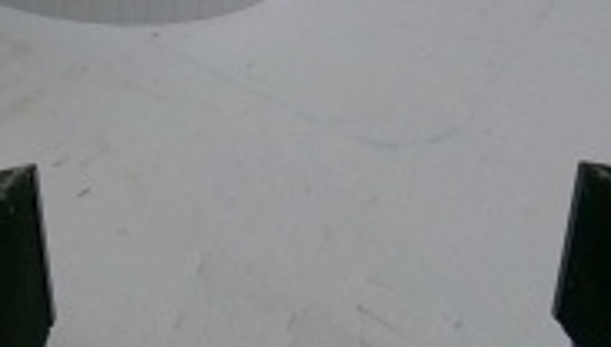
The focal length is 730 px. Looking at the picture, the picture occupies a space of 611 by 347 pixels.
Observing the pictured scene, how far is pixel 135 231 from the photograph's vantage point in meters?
0.193

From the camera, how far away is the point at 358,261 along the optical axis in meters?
0.200

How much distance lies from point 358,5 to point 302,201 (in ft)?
0.416

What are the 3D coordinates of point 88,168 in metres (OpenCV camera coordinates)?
(-0.064, -0.001, 0.209)

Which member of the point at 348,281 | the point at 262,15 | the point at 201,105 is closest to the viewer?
the point at 348,281

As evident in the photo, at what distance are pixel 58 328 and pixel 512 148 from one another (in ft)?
0.529

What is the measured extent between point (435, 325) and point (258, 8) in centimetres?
15.9

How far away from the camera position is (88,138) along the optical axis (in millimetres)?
219

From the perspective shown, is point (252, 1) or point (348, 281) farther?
point (252, 1)

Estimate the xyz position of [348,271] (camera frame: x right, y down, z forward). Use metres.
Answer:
(0.011, 0.027, 0.197)

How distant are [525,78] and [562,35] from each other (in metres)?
0.045

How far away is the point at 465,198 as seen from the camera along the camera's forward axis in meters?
0.229

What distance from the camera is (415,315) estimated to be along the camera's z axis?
18.9 centimetres

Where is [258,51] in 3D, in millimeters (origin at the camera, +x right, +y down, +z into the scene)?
(-18, -44, 272)

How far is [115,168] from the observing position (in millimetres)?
211

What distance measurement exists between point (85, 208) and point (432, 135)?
0.118m

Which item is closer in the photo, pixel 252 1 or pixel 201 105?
pixel 201 105

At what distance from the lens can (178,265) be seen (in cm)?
18.7

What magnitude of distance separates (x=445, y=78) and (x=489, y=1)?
0.072 m

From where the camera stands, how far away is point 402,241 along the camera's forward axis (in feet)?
0.686

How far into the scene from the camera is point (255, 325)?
177 mm

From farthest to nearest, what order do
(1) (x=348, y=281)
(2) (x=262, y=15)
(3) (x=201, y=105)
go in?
(2) (x=262, y=15) → (3) (x=201, y=105) → (1) (x=348, y=281)
